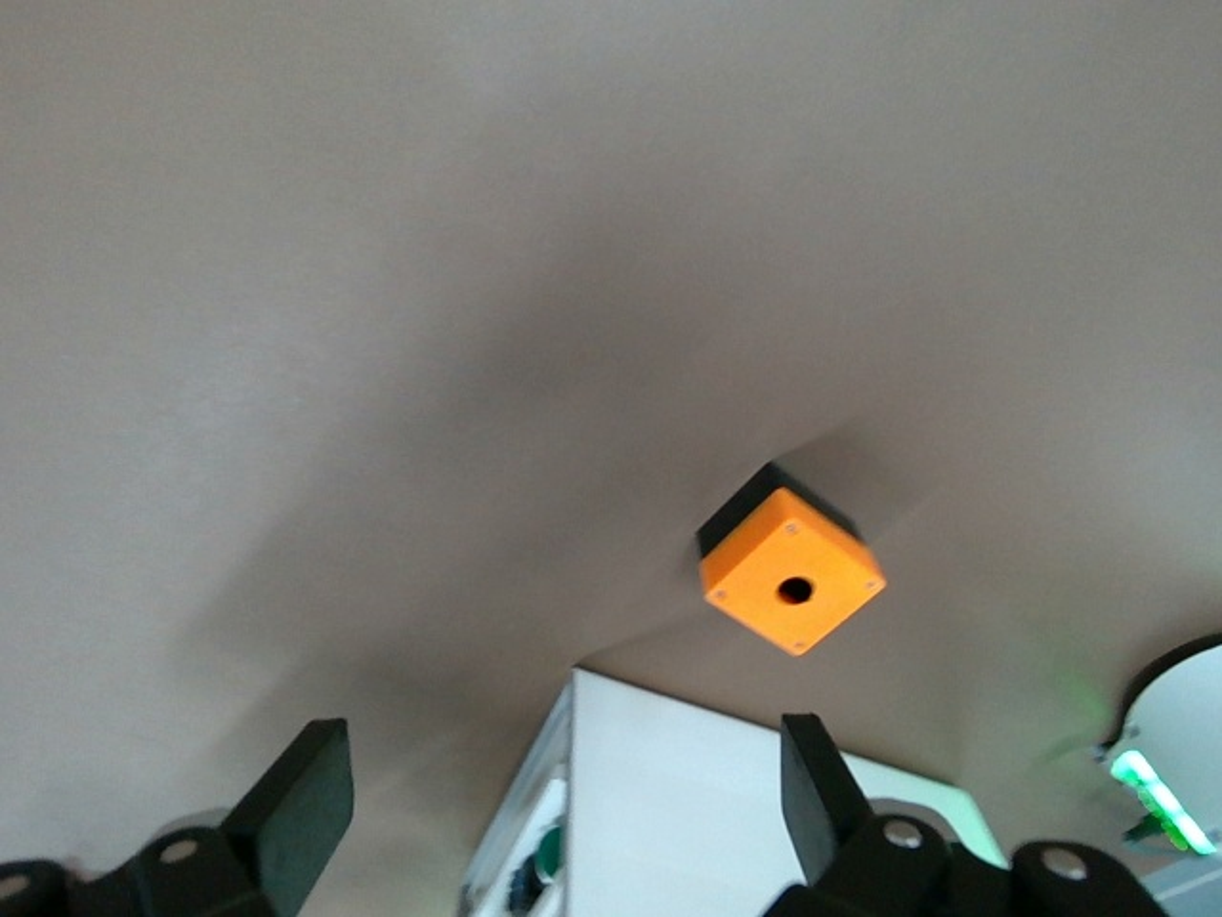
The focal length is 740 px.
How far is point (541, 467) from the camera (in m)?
0.452
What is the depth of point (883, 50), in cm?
33.9
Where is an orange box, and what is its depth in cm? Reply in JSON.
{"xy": [787, 568], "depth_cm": 41.5}
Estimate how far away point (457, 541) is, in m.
0.481
